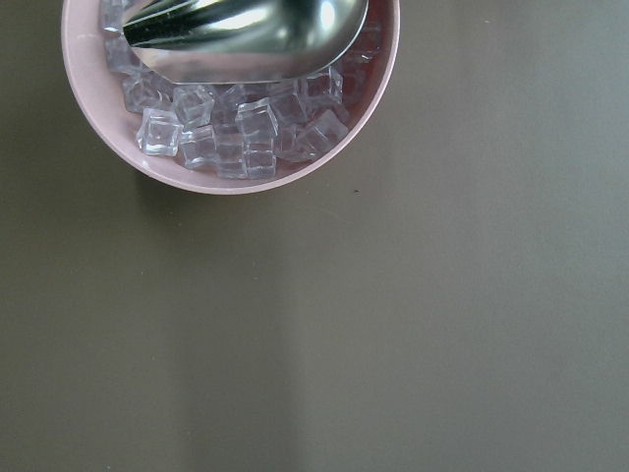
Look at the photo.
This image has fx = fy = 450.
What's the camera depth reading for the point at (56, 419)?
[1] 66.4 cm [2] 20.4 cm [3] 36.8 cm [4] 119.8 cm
3
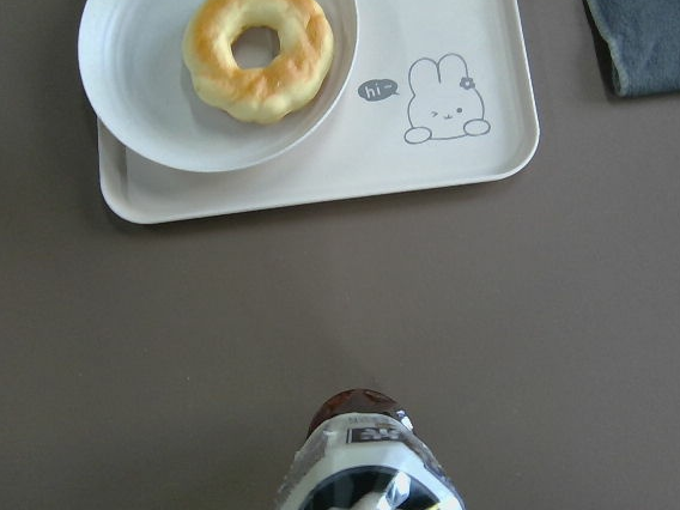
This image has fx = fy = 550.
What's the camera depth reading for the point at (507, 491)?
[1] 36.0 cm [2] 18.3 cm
1
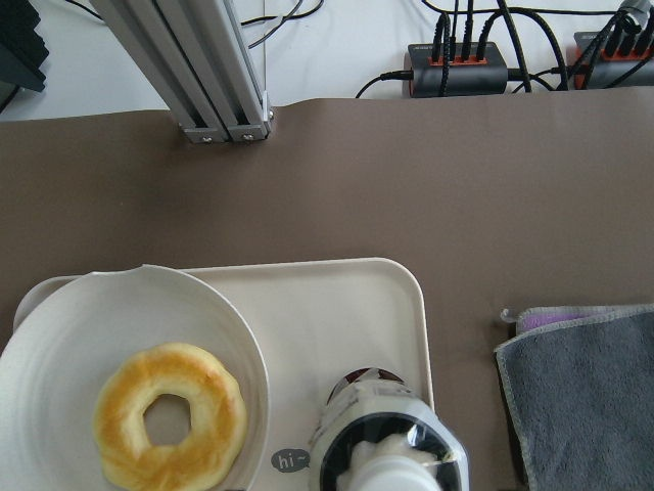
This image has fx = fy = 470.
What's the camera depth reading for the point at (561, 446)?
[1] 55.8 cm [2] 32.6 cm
2
